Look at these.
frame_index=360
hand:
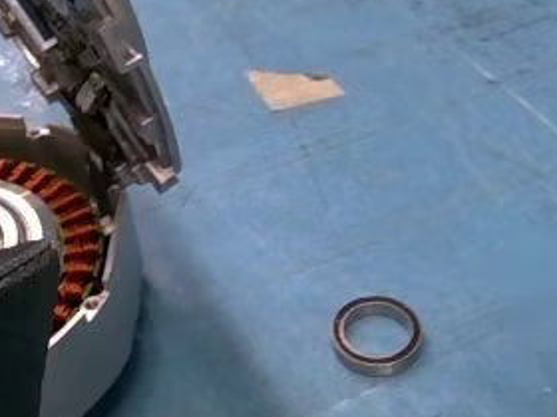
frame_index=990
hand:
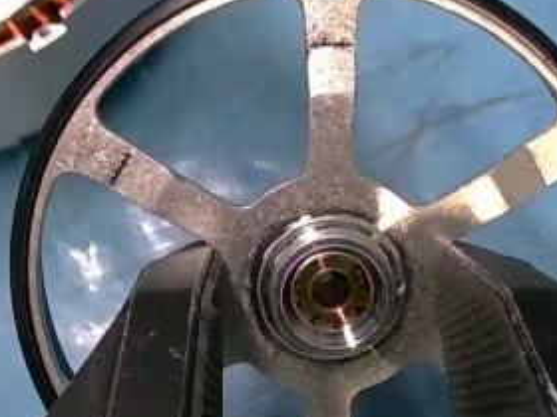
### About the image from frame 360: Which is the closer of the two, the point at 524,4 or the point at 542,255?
the point at 542,255

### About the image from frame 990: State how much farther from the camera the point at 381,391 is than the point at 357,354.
34 millimeters

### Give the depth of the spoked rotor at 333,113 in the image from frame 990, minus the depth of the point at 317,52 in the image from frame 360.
-179 millimeters

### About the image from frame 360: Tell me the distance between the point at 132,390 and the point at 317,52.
150 millimeters

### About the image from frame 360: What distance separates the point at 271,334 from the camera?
185 millimeters

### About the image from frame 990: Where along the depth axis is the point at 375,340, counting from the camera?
101 millimeters

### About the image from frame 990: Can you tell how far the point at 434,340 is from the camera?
101 millimeters

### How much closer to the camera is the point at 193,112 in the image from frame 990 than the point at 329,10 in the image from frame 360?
128 millimeters

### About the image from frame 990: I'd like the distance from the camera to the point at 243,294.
100 millimeters

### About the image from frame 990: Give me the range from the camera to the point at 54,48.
148 millimeters

